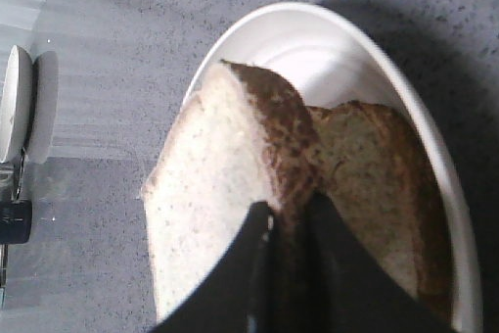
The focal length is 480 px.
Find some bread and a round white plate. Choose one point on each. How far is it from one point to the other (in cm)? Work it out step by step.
Bread: pixel (380, 181), depth: about 14.7 cm
Round white plate: pixel (19, 75), depth: about 84.1 cm
Gap across the image: about 49.7 cm
Depth gap = 84.1 - 14.7 = 69.4 cm
Total distance = sqrt(gap across the image^2 + depth gap^2) = sqrt(49.7^2 + 69.4^2) = 85.4 cm
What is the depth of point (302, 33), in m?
0.196
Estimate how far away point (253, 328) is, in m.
0.065
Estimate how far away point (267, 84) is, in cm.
13.2
